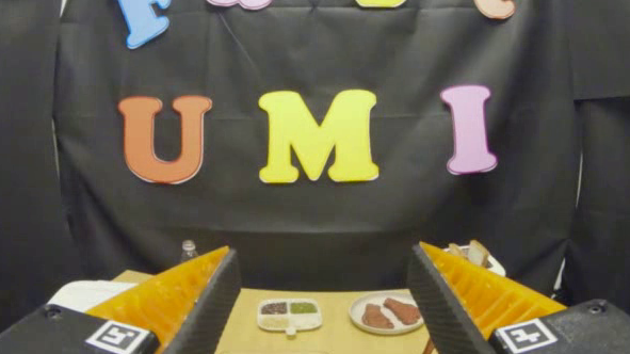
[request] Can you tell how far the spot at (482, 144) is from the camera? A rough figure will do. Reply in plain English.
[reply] 101 cm.
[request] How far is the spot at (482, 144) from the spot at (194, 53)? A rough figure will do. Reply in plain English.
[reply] It's about 99 cm.
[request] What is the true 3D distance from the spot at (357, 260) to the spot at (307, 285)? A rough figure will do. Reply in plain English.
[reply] Just about 18 cm.
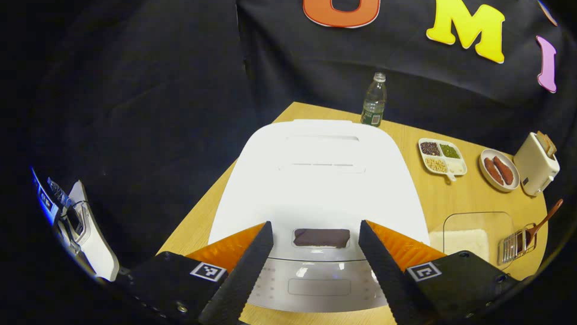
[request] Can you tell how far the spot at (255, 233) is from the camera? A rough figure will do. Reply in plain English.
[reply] 14 cm.
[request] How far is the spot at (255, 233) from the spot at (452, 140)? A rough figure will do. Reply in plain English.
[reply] It's about 65 cm.
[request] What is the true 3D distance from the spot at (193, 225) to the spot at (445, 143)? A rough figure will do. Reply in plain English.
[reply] Just about 70 cm.
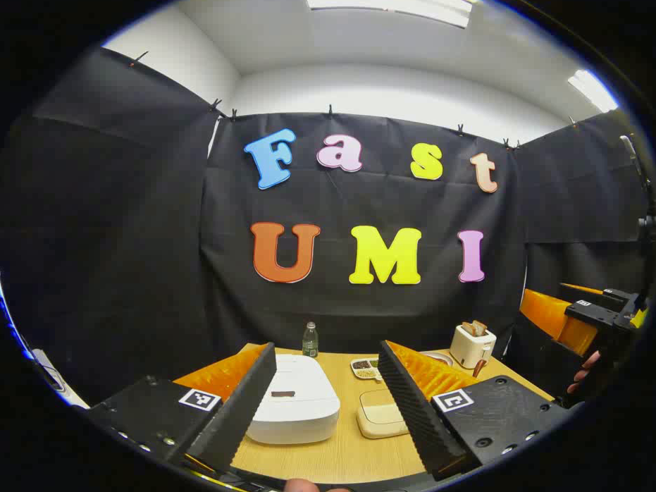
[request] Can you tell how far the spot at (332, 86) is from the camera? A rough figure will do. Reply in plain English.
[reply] 105 cm.
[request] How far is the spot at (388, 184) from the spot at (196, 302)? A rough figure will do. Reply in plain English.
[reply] It's about 107 cm.
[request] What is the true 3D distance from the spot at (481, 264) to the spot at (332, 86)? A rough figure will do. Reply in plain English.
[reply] Just about 141 cm.
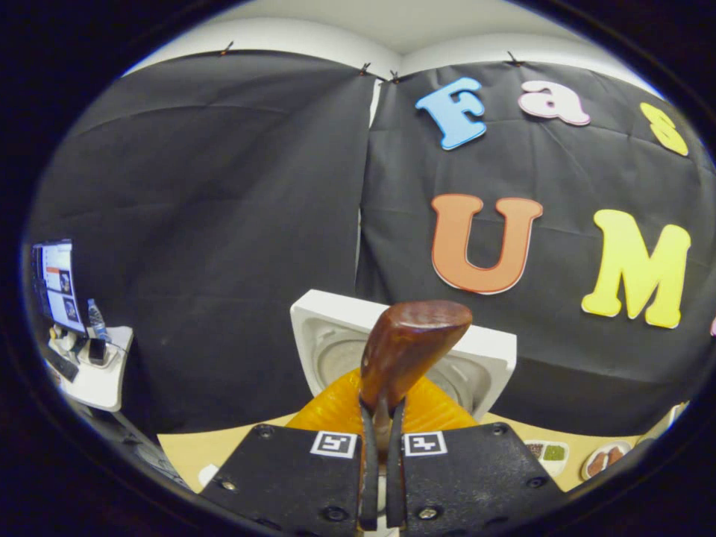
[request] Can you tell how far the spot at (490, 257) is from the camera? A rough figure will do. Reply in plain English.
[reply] 58 cm.
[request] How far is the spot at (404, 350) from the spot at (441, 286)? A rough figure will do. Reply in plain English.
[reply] It's about 64 cm.
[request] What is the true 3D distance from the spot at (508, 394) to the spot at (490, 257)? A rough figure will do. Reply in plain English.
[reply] Just about 46 cm.
